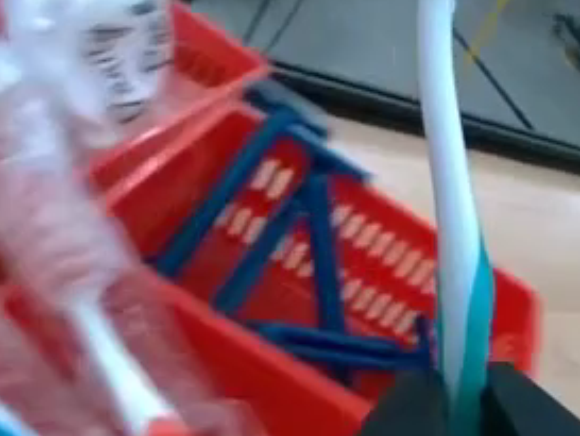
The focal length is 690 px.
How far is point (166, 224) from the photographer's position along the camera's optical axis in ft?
0.872

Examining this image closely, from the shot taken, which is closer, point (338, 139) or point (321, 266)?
point (321, 266)

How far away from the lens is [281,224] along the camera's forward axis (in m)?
0.267

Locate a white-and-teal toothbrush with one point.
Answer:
(447, 196)

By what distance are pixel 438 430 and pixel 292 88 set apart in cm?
36.6

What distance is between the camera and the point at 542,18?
185.05 inches

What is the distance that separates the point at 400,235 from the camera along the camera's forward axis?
0.287 m

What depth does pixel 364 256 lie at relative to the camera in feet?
0.968

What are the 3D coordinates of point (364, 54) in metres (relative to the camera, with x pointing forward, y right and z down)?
(2.874, 0.316, -0.671)

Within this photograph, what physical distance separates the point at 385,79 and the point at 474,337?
9.085 feet

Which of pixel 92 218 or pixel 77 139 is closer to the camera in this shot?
pixel 92 218

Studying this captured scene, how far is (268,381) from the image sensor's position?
0.193m

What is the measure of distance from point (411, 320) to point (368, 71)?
255.2 cm

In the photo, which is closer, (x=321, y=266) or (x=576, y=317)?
(x=321, y=266)

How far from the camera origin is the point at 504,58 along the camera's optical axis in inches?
146.08

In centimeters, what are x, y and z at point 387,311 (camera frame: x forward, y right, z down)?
(30.0, 4.4, 4.1)

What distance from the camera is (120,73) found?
27.4 centimetres

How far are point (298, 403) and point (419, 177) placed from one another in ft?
0.891
